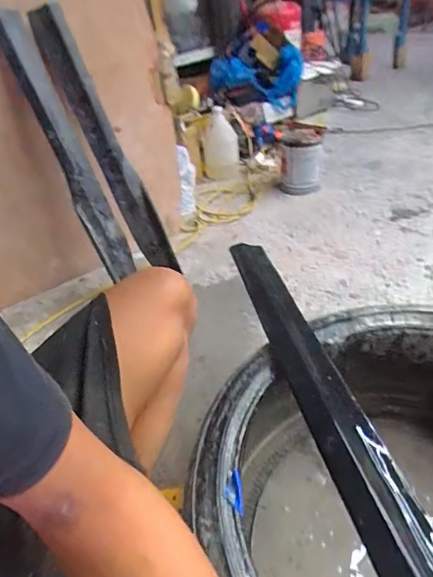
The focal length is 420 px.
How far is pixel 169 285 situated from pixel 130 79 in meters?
0.82

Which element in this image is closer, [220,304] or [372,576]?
[372,576]

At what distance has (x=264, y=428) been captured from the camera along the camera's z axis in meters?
0.78

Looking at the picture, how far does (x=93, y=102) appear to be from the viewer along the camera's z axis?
1.05 metres

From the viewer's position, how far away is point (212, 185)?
1.75m

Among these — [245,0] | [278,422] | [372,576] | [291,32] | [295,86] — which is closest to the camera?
[372,576]

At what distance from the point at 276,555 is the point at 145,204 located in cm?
87.0

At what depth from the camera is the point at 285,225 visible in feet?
4.78

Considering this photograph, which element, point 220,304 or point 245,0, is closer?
point 220,304

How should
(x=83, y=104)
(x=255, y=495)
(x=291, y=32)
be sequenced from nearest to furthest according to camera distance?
1. (x=255, y=495)
2. (x=83, y=104)
3. (x=291, y=32)

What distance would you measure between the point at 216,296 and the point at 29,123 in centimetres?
63.9

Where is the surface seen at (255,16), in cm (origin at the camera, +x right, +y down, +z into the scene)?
(15.4, -108.5, 166.7)

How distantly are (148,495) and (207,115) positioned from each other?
1617mm

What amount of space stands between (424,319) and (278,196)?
1100 millimetres

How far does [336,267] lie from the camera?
1305mm

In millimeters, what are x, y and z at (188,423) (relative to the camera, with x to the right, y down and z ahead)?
(-58, 277, 859)

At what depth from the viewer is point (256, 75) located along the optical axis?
74.81 inches

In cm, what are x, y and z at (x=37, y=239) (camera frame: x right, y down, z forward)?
(-49.0, -13.4, 114.6)

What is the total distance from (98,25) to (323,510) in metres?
1.22

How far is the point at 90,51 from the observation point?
1136 mm

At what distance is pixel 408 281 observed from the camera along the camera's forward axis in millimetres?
1174

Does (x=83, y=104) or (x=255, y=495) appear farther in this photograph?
(x=83, y=104)

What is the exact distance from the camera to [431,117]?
2.37 meters
